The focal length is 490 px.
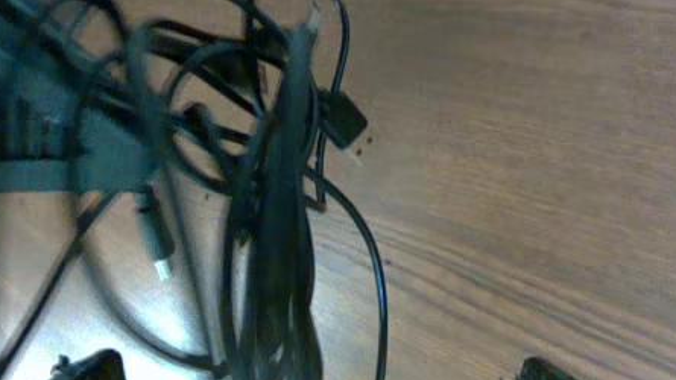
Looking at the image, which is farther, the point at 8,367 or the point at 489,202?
the point at 8,367

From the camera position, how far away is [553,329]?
23.8 cm

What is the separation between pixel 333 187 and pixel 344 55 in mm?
85

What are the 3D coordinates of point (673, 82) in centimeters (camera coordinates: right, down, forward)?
(14.7, -4.7, 21.9)

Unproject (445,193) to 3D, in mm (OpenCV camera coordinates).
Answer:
(59, 2, 273)

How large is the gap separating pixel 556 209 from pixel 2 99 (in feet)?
0.746

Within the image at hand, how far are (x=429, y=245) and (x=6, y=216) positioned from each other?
53.2 centimetres

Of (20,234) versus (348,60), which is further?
(20,234)

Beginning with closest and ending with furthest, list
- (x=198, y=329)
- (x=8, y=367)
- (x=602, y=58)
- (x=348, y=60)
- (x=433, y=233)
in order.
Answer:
(x=602, y=58), (x=433, y=233), (x=348, y=60), (x=198, y=329), (x=8, y=367)

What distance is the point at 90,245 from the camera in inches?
18.37

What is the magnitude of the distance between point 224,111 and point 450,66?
0.179 meters

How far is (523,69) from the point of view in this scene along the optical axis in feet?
0.837

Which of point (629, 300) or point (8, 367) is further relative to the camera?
point (8, 367)

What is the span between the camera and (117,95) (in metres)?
0.129

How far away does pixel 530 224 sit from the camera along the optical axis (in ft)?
0.813

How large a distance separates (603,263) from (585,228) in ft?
0.058

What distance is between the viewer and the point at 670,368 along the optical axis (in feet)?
0.695

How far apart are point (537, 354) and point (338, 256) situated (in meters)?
0.125

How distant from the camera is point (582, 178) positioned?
0.775 ft

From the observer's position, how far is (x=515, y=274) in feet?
0.819

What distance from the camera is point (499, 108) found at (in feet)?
0.855

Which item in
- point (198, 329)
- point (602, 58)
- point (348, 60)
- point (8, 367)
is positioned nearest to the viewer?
point (602, 58)

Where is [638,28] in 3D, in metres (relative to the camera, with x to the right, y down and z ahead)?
(0.137, -0.074, 0.228)
